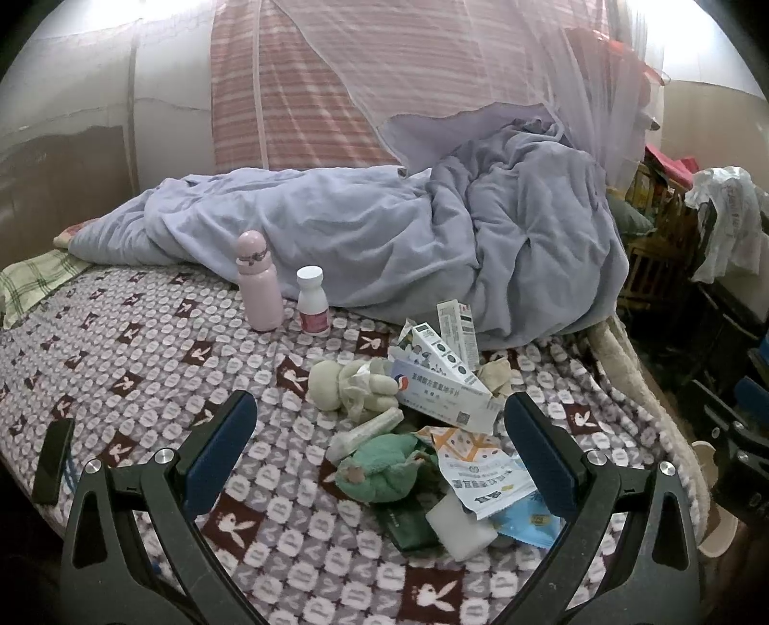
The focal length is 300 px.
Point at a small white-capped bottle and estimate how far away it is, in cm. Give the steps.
Pixel: (313, 303)
Edge pixels: (297, 302), (326, 297)
Apparent span = √((326 − 297)² + (302 − 297)²) = 29 px
Real span ≈ 4.5 cm
Distance from the camera = focal length × real span / apparent span = 300 × 4.5 / 29 = 46.6 cm
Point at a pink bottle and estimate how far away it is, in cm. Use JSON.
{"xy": [260, 289], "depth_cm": 43.7}
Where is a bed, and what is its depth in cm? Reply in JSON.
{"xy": [144, 366], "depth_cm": 37.8}
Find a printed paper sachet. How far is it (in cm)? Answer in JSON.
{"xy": [481, 474], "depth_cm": 23.5}
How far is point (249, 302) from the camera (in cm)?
44.8
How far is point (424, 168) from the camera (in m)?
0.498
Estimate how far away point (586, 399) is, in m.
0.335
